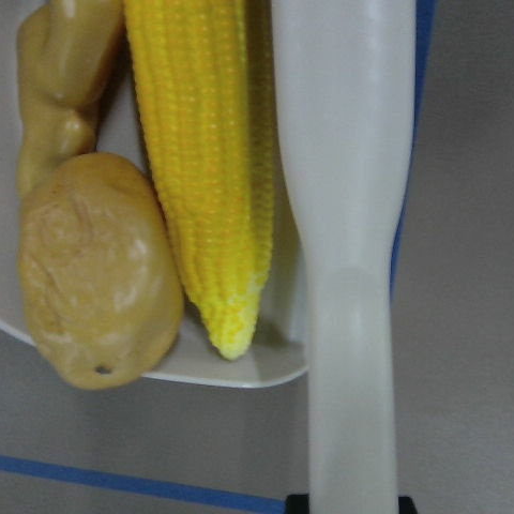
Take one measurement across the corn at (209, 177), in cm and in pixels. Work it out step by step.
True span ~ 4.5 cm
Edge pixels: (155, 181), (272, 174)
Apparent span = sqrt((272 - 155)**2 + (181 - 174)**2) = 117 px
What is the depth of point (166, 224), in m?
0.192
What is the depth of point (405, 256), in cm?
22.8
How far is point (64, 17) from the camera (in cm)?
18.6
